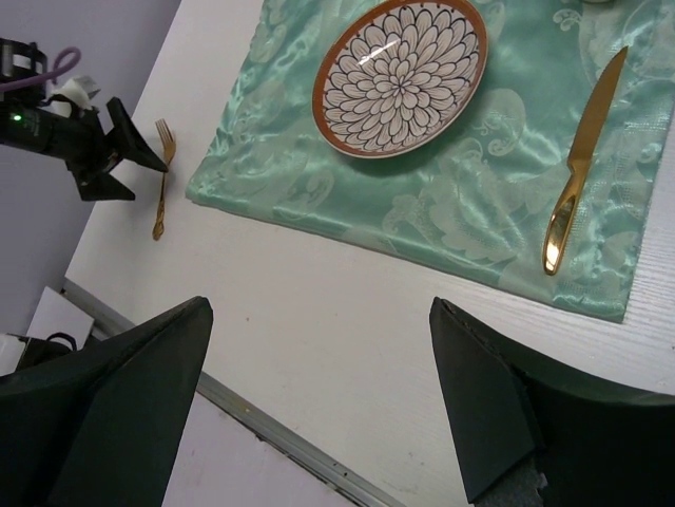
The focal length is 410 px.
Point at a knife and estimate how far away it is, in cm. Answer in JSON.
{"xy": [578, 164], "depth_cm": 36.3}
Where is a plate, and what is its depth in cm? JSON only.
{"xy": [399, 74], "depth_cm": 48.0}
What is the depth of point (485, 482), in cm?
9.5
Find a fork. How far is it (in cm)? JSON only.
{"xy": [161, 180], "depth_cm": 67.9}
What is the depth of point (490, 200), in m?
0.39
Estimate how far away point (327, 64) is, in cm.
50.9
